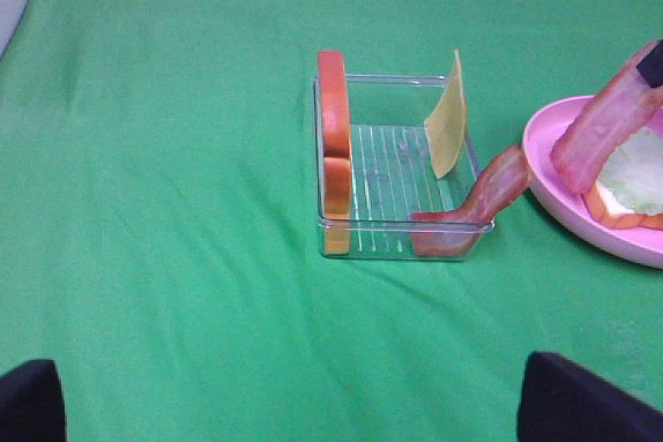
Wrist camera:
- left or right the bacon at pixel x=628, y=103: right
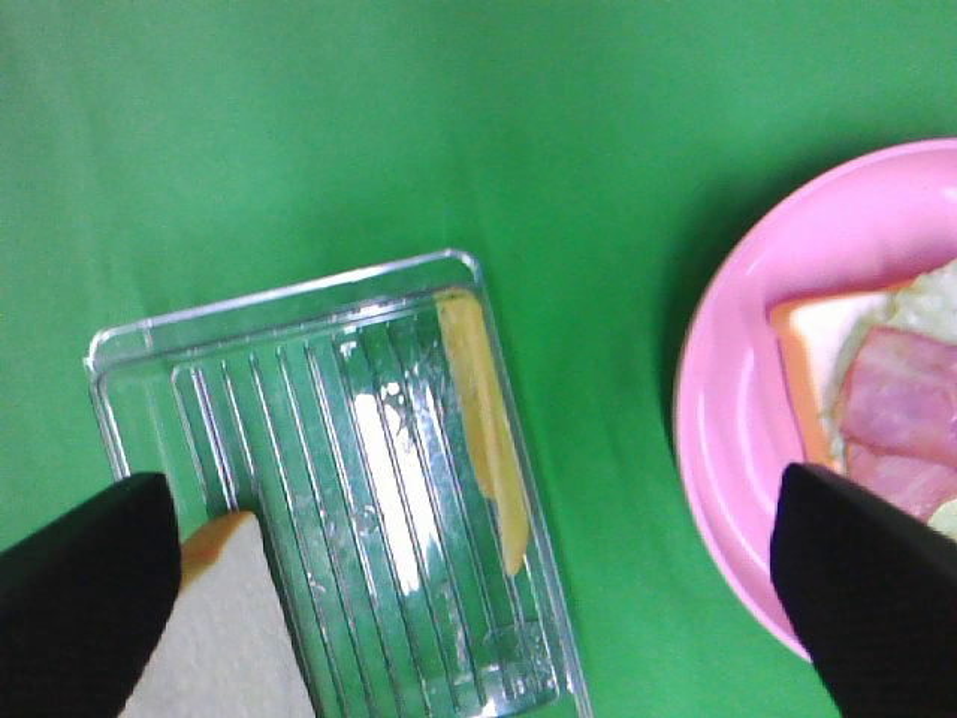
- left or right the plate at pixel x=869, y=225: right
